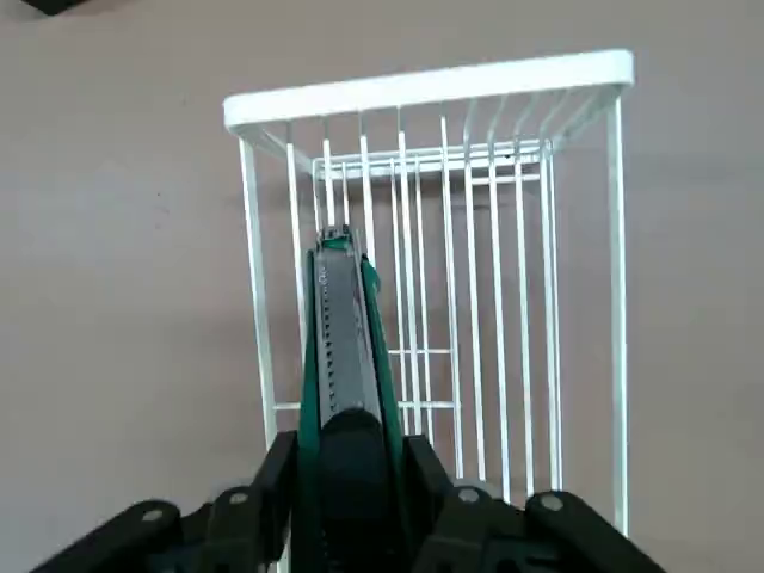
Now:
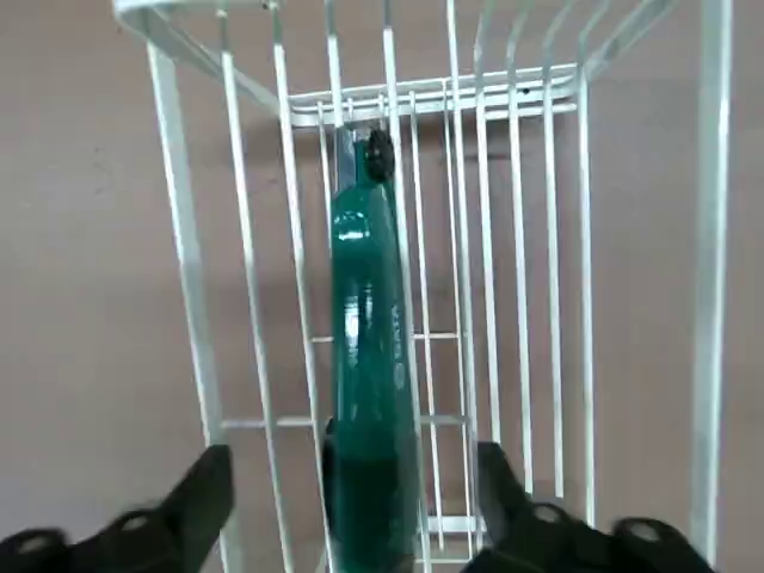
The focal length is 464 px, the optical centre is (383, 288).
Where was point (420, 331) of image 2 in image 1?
[421, 347]
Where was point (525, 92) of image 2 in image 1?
[503, 157]
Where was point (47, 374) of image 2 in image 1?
[104, 378]
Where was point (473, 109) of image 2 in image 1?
[462, 171]
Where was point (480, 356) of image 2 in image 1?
[468, 368]
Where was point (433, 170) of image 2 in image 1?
[432, 216]
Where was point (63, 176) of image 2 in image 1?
[131, 214]
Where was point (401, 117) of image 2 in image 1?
[409, 174]
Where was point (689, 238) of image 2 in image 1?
[635, 274]
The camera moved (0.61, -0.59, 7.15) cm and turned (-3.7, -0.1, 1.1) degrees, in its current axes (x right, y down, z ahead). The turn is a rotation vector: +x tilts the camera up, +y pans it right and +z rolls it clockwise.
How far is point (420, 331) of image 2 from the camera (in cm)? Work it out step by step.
Same point in image 1: (421, 347)
Lens distortion: small
With the camera's turn undone = (421, 347) rotated by (3.7, 0.1, -1.1) degrees = (422, 316)
Shift in y = 316 − 331 = -15 px
Pixels from centre = 316 − 288 = 28 px
Depth = (focal length × move down − pixels from centre × move ahead) / shift = (464 × (-0.59) − 28 × 7.15) / (-15) = (-273.76 − 200.2) / (-15) = -473.96 / (-15) = 31.6 cm
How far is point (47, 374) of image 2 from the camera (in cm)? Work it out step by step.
Same point in image 1: (104, 378)
Lens distortion: small
With the camera's turn undone = (104, 378) rotated by (3.7, 0.1, -1.1) degrees = (110, 352)
Shift in x = 110 − 47 = 63 px
Pixels from centre = 110 − 383 = -273 px
Depth = (focal length × move right − pixels from centre × move ahead) / shift = (464 × 0.61 − (-273) × 7.15) / 63 = (283.04 − (-1951.95)) / 63 = 2234.99 / 63 = 35.5 cm
